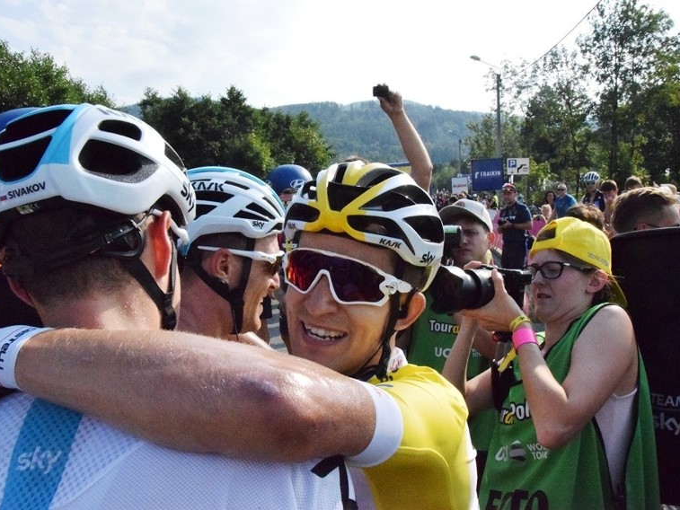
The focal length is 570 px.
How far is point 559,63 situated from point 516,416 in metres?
46.9

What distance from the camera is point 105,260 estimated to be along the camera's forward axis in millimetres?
1198

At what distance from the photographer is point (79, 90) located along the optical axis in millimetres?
37434

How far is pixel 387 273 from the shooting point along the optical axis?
1.89m

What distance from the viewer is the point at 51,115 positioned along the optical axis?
1.33 metres

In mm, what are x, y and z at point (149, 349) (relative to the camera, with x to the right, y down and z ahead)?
(-337, 168, 999)

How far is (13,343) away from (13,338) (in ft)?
0.06

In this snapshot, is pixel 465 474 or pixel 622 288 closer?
pixel 465 474

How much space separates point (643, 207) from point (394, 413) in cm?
323

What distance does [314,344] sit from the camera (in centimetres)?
190

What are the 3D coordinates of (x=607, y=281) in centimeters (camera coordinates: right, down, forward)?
(127, 13, 271)

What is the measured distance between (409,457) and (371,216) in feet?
2.66

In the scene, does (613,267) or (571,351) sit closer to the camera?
(571,351)

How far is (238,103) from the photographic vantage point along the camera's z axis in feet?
182

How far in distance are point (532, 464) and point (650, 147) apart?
5225cm

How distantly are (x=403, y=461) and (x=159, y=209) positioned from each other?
818 mm

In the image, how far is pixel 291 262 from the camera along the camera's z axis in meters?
2.00

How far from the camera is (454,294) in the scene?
214 centimetres

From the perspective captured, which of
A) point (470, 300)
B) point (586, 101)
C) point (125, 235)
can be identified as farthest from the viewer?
point (586, 101)

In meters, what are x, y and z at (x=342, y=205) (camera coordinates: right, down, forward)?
(0.01, -0.16, 1.86)

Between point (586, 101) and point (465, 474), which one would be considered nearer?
point (465, 474)

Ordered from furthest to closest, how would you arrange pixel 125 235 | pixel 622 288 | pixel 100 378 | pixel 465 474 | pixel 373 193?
pixel 622 288 → pixel 373 193 → pixel 465 474 → pixel 125 235 → pixel 100 378

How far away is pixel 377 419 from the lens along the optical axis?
3.73 feet
